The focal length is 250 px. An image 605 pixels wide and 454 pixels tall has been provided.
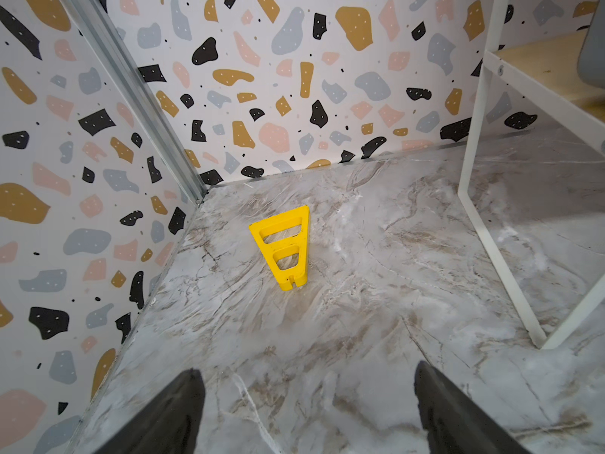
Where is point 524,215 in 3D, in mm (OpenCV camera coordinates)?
(269, -13, 299)

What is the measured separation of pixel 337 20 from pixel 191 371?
17.56 inches

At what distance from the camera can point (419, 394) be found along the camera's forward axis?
0.290 feet

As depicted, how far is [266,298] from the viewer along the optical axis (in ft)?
1.010

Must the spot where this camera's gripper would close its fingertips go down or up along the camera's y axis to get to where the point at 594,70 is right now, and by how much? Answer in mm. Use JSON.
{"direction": "up", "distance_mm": 131}

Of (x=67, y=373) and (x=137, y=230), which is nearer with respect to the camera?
(x=67, y=373)

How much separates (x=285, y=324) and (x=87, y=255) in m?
0.306

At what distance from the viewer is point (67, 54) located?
1.227ft

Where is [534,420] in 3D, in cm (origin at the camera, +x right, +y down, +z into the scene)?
(17.0, 13.2, 17.5)

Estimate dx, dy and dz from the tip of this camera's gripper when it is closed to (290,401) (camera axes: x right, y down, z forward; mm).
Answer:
(-14, 94, 130)

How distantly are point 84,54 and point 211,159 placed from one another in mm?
221

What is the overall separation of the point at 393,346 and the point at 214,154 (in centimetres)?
45.8

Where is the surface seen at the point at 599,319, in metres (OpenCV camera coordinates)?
(0.256, 0.075, 0.208)

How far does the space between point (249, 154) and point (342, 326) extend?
1.246 ft

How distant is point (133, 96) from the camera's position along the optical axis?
0.446m

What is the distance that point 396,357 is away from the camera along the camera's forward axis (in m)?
0.227

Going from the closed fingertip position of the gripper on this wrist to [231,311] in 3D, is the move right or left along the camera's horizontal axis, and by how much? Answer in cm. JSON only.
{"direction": "left", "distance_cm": 8.9}

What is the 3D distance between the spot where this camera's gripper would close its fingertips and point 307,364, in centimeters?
16.6

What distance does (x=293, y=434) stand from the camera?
0.206 m

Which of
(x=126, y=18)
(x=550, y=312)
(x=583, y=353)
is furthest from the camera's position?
(x=126, y=18)

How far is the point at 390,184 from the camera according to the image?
406mm

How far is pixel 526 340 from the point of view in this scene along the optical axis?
0.690 feet

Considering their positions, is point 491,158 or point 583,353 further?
point 491,158

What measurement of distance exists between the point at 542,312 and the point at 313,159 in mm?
409

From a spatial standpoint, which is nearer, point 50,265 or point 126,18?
point 50,265

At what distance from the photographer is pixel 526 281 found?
0.245 meters

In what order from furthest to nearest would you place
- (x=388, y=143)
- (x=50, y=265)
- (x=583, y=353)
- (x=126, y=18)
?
1. (x=388, y=143)
2. (x=126, y=18)
3. (x=50, y=265)
4. (x=583, y=353)
